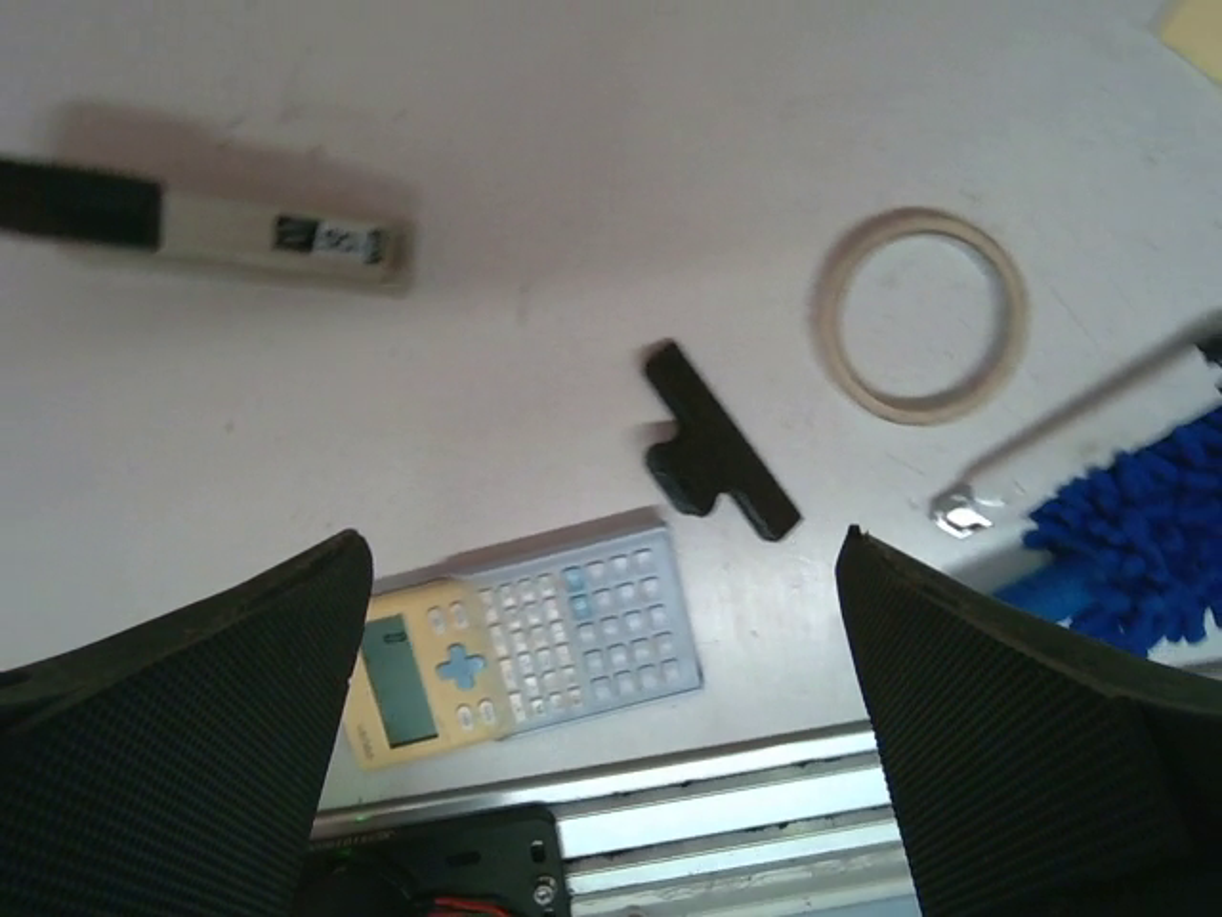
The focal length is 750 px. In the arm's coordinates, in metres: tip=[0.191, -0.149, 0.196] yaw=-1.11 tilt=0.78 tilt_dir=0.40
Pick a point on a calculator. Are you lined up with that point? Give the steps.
Calculator: pixel (569, 631)
Where the gripper would land, going straight down: (579, 455)
Gap right in the image ≈ -0.005 m
Gap up in the image ≈ -0.077 m
Image right, in the arm's axes = (cos(yaw), sin(yaw)) = (cos(-1.11), sin(-1.11)) = (0.445, -0.896)
Image up, in the arm's axes = (-sin(yaw), cos(yaw)) = (0.896, 0.445)
Move = gap right × image right + gap up × image up = -0.005 × (0.445, -0.896) + (-0.077) × (0.896, 0.445) = (-0.071, -0.030) m
New position = tip + move = (0.191, -0.149) + (-0.071, -0.030) = (0.120, -0.179) m
Distance to move = √((-0.071)² + (-0.030)²) = 0.077 m
Lined up (within 0.02 m)? 0.077 ≥ 0.02, so no
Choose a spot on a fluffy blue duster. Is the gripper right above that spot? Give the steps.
Fluffy blue duster: pixel (1131, 533)
Where the gripper would land, going straight down: (579, 455)
Gap right in the image ≈ 0.235 m
Gap up in the image ≈ -0.031 m
Image right, in the arm's axes = (cos(yaw), sin(yaw)) = (cos(-1.11), sin(-1.11)) = (0.445, -0.896)
Image up, in the arm's axes = (-sin(yaw), cos(yaw)) = (0.896, 0.445)
Move = gap right × image right + gap up × image up = 0.235 × (0.445, -0.896) + (-0.031) × (0.896, 0.445) = (0.077, -0.224) m
New position = tip + move = (0.191, -0.149) + (0.077, -0.224) = (0.268, -0.373) m
Distance to move = √(0.077² + (-0.224)²) = 0.237 m
Lined up (within 0.02 m)? 0.237 ≥ 0.02, so no
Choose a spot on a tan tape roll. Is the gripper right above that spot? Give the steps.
Tan tape roll: pixel (888, 228)
Where the gripper would land, going straight down: (579, 455)
Gap right in the image ≈ 0.136 m
Gap up in the image ≈ 0.101 m
Image right, in the arm's axes = (cos(yaw), sin(yaw)) = (cos(-1.11), sin(-1.11)) = (0.445, -0.896)
Image up, in the arm's axes = (-sin(yaw), cos(yaw)) = (0.896, 0.445)
Move = gap right × image right + gap up × image up = 0.136 × (0.445, -0.896) + 0.101 × (0.896, 0.445) = (0.151, -0.077) m
New position = tip + move = (0.191, -0.149) + (0.151, -0.077) = (0.342, -0.226) m
Distance to move = √(0.151² + (-0.077)²) = 0.169 m
Lined up (within 0.02 m)? 0.169 ≥ 0.02, so no
